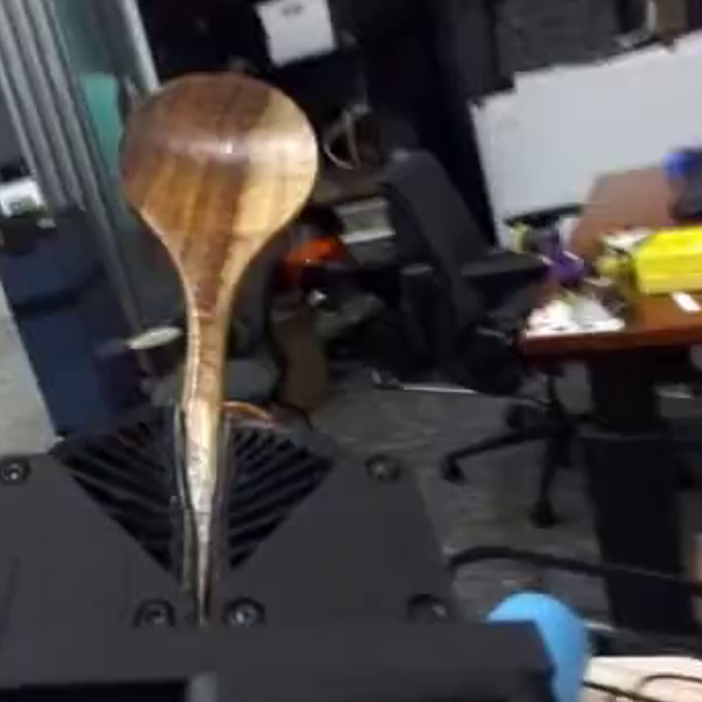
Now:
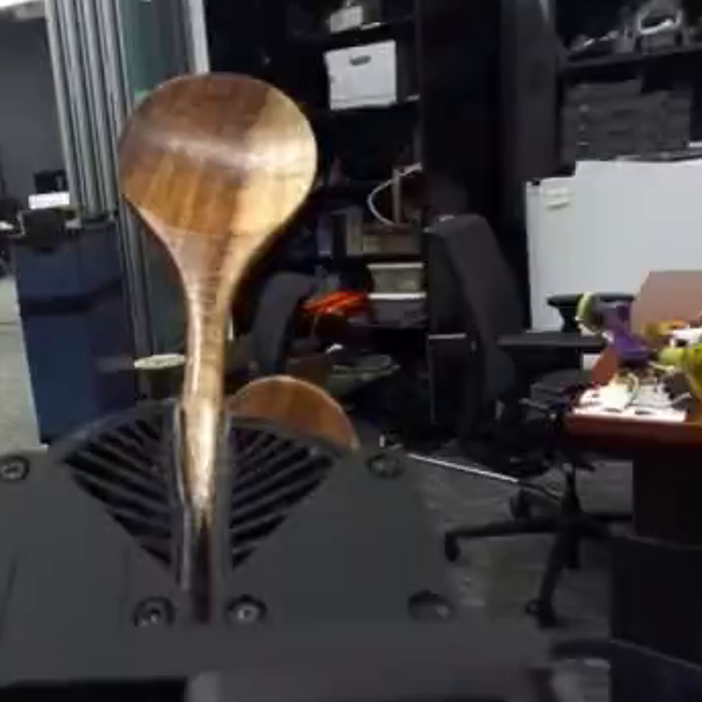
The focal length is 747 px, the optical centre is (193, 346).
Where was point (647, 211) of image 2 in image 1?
[591, 113]
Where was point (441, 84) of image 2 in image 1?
[374, 23]
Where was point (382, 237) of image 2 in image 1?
[344, 181]
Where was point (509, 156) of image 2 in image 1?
[449, 79]
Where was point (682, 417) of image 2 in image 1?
[621, 325]
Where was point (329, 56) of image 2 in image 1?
[260, 9]
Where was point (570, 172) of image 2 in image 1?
[510, 86]
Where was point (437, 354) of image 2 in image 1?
[411, 288]
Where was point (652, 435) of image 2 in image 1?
[593, 347]
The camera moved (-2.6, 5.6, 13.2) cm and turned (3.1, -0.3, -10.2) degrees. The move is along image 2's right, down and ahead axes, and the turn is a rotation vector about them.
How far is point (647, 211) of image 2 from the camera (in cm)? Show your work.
Same point in image 1: (591, 113)
Lens distortion: small
Corrected for the turn = (591, 113) rotated by (-3.1, 0.3, 10.2) degrees = (622, 229)
Shift in x = 622 − 647 = -25 px
Pixels from centre = 622 − 193 = 429 px
Depth = (focal length × move right − pixels from centre × move ahead) ÷ shift = (747 × (-2.6) − 429 × 13.2) ÷ (-25) = (-1942.2 − 5662.8) ÷ (-25) = -7605 ÷ (-25) = 304.2 cm
